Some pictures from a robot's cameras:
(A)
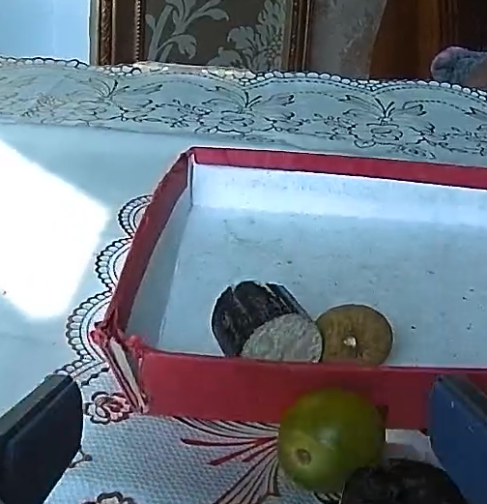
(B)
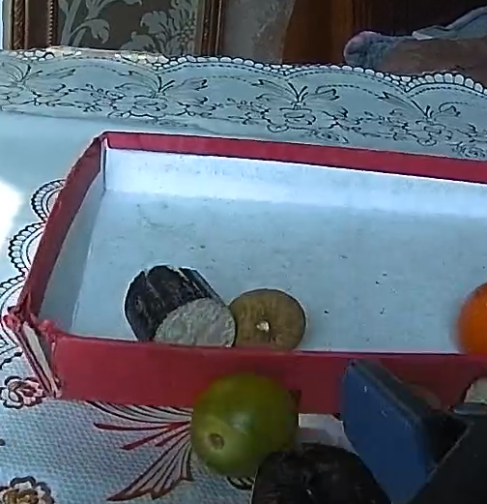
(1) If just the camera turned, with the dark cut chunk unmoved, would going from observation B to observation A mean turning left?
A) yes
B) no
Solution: A)
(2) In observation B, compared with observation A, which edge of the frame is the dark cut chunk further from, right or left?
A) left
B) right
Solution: B)
